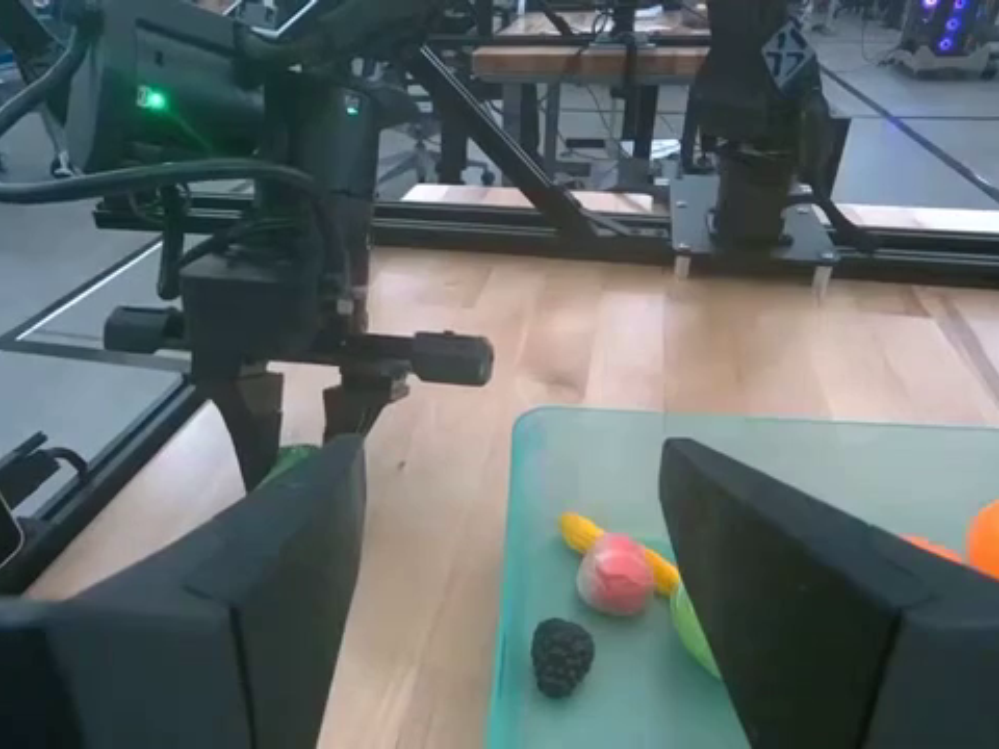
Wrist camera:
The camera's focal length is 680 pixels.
Depth aside, aligning with the dark berry needs a move of three centimetres right and thirteen centimetres down.
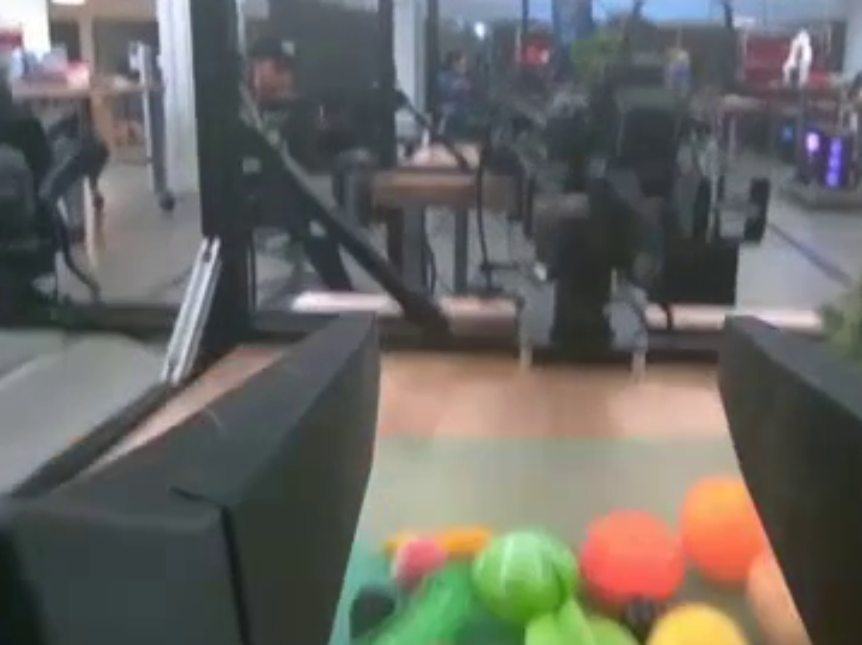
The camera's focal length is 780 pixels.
Depth aside, aligning with the dark ball at (374, 602) needs a move of six centimetres left and twenty-four centimetres down.
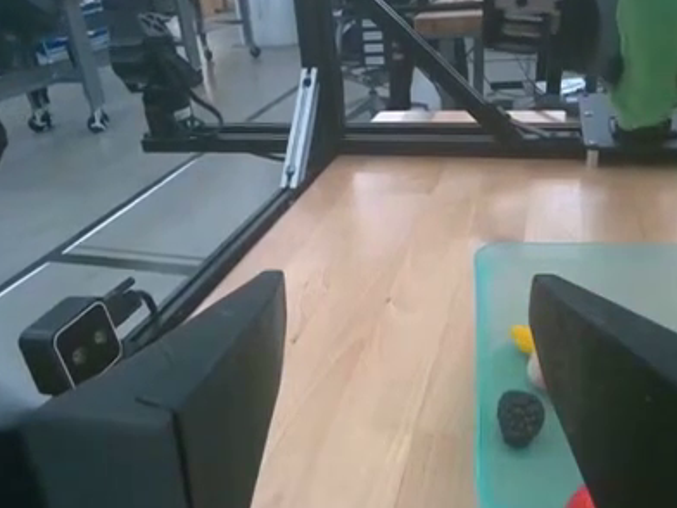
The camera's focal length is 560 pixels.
Depth aside, aligning with the dark berry needs a move of seven centimetres right and thirteen centimetres down.
